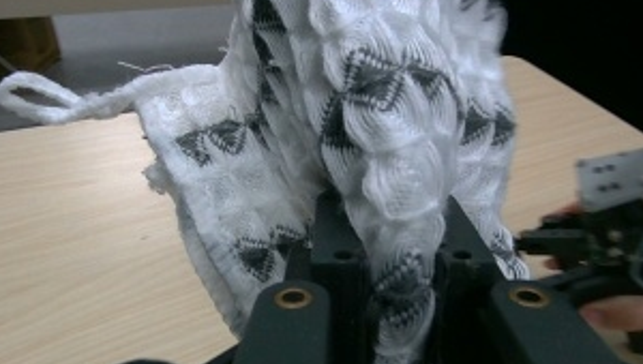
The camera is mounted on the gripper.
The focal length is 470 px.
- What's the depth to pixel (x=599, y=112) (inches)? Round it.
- about 26in
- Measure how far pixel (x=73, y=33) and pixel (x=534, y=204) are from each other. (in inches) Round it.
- about 88in
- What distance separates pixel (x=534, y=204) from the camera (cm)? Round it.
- about 48cm
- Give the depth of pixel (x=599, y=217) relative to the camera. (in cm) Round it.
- about 29cm
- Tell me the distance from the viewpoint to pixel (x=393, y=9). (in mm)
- about 83mm
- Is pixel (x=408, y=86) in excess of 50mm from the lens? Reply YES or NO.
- YES
